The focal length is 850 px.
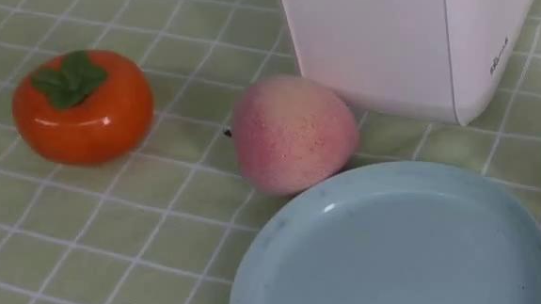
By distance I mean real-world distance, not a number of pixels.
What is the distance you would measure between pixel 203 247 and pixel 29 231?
0.131 meters

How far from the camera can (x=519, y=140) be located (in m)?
0.549

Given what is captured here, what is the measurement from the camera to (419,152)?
1.852 ft

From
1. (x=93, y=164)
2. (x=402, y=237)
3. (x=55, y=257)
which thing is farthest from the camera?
(x=93, y=164)

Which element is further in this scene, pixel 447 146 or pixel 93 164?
pixel 93 164

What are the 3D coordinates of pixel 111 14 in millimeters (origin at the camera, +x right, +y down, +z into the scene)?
(-130, -114, 765)

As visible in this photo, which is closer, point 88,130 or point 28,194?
point 88,130

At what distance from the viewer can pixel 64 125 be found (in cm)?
60.0

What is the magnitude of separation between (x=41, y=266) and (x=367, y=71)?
0.824 ft

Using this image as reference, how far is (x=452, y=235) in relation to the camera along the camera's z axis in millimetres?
508

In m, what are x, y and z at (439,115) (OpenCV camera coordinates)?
(0.106, -0.024, 0.535)

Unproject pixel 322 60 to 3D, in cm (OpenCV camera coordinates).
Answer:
(3.3, -5.8, 54.8)

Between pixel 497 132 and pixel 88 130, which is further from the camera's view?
pixel 88 130

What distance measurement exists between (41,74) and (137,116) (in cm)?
7.0

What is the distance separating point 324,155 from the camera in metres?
0.526

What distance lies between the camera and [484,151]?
1.810ft

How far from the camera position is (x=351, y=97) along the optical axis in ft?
1.843

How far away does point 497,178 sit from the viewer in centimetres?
53.3

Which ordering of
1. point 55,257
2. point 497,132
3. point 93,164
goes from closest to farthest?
point 497,132 < point 55,257 < point 93,164

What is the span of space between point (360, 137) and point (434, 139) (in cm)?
5.2

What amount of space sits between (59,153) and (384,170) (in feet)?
0.736

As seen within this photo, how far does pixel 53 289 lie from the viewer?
0.578 m

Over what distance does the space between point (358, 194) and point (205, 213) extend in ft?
0.356
